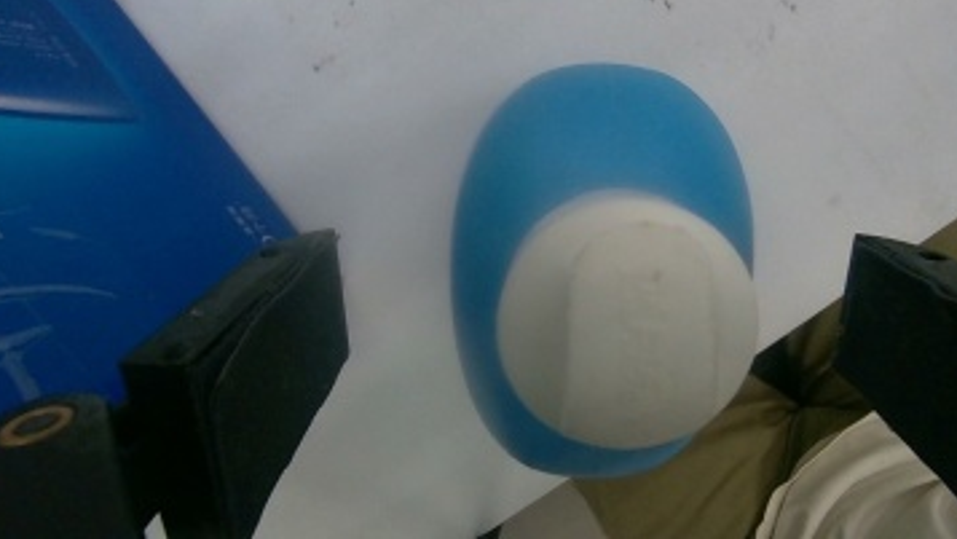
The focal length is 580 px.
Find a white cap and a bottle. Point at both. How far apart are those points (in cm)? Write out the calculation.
White cap: at (625, 320), depth ≈ 6.5 cm
Bottle: at (593, 138), depth ≈ 8.7 cm
Gap across the image ≈ 2.3 cm
Depth gap = 8.7 − 6.5 = 2.2 cm
Distance = √(gap across the image² + depth gap²) = √(2.3² + 2.2²) = 3.2 cm
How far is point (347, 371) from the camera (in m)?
0.273
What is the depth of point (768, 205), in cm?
26.1
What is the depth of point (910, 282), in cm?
8.0
